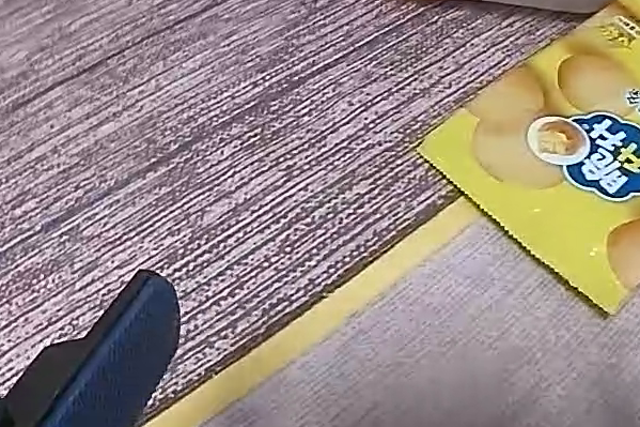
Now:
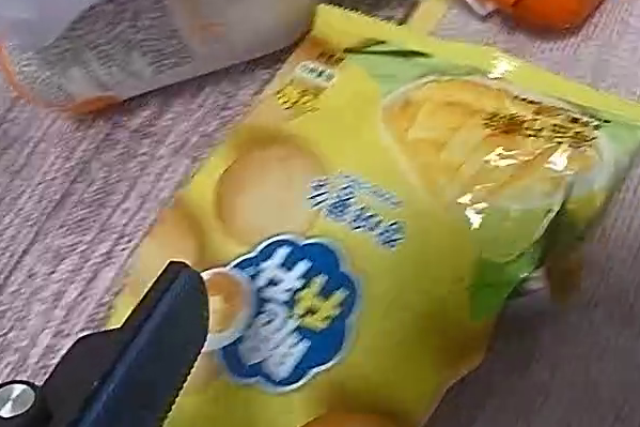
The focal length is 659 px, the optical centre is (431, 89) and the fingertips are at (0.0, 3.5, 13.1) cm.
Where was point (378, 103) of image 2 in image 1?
out of view
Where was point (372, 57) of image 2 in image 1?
out of view
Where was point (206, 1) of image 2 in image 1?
out of view
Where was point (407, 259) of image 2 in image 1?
out of view
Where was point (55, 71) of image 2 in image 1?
out of view
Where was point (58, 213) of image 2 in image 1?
[368, 50]
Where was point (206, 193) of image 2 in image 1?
[551, 69]
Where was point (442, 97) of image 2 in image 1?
out of view
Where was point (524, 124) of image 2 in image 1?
out of view
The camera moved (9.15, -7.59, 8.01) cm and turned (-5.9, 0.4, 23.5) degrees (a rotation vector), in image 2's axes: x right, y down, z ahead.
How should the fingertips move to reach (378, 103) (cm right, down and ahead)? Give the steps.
Same point in image 1: out of view, so can't triangulate
Estimated depth ≈ 16.5 cm
Right of the camera = (x - centre x) * depth / focal length = (378 - 431) * 16.5 / 659 = -1.3 cm
Down from the camera = (y - centre y) * depth / focal length = (103 - 89) * 16.5 / 659 = 0.4 cm
From the fingertips = (right, down, depth) - fingertips = (-1.3, 0.4, 16.5) - (0.0, 3.5, 13.1) = (-1.3, -3.1, 3.4) cm
Would the fingertips close on that exact spot? no
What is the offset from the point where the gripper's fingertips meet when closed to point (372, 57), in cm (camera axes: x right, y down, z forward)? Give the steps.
Same point in image 1: out of view, so can't triangulate
Estimated depth ≈ 17.5 cm
Right of the camera = (x - centre x) * depth / focal length = (372 - 431) * 17.5 / 659 = -1.6 cm
Down from the camera = (y - centre y) * depth / focal length = (57 - 89) * 17.5 / 659 = -0.8 cm
From the fingertips = (right, down, depth) - fingertips = (-1.6, -0.8, 17.5) - (0.0, 3.5, 13.1) = (-1.6, -4.3, 4.4) cm
Would the fingertips close on that exact spot? no
